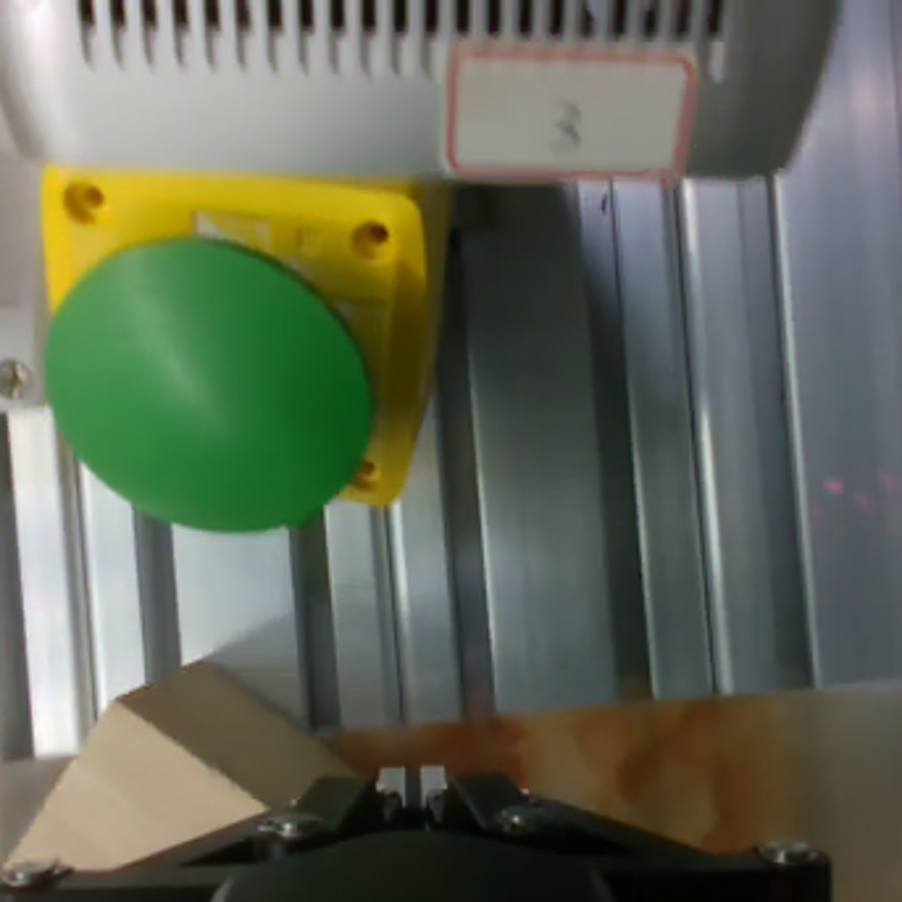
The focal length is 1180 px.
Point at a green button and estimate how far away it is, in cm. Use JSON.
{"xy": [203, 366], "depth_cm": 20.3}
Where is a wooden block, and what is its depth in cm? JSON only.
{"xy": [193, 761], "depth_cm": 23.1}
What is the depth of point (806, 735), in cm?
29.7
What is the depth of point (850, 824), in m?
0.296
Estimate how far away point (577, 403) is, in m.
0.300
